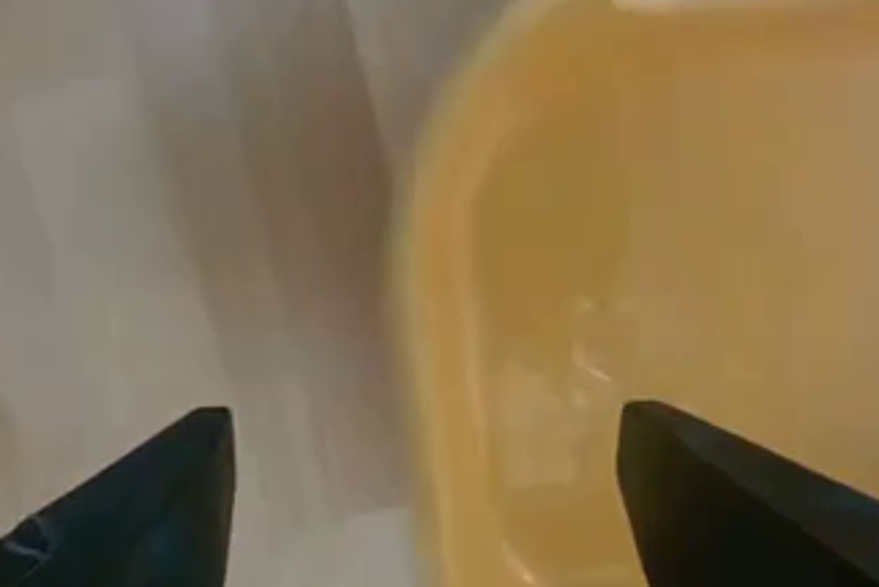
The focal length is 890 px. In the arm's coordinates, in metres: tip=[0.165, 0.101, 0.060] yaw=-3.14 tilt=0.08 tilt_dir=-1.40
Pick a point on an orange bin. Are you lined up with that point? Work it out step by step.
Orange bin: pixel (809, 279)
Going straight down, the gripper lands at: (423, 295)
Gap right in the picture: about 0.078 m
Gap up in the picture: about 0.003 m
Picture right, in the arm's axes = (cos(yaw), sin(yaw)) = (cos(-3.14), sin(-3.14)) = (-1.000, -0.002)
Picture up, in the arm's axes = (-sin(yaw), cos(yaw)) = (0.002, -1.000)
Move = gap right * picture right + gap up * picture up = 0.078 * (-1.000, -0.002) + 0.003 * (0.002, -1.000) = (-0.078, -0.003) m
New position = tip + move = (0.165, 0.101) + (-0.078, -0.003) = (0.087, 0.098) m
Distance to move = sqrt((-0.078)^2 + (-0.003)^2) = 0.078 m
Lined up (within 0.02 m)? 0.078 >= 0.02, so no
